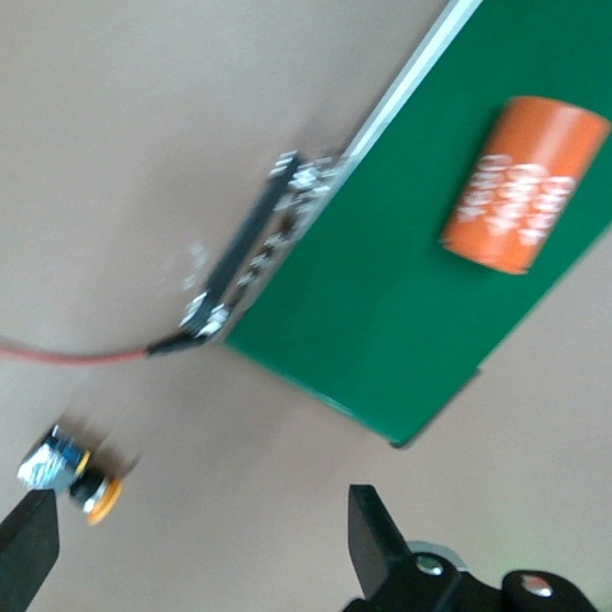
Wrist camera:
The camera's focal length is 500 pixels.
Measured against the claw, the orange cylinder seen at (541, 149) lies right.
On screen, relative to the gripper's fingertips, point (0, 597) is lower.
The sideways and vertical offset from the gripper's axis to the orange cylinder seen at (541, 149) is 0.164 meters to the right and 0.136 meters up.
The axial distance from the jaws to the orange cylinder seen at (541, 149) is 0.096 meters.
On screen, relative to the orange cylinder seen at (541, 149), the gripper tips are lower.
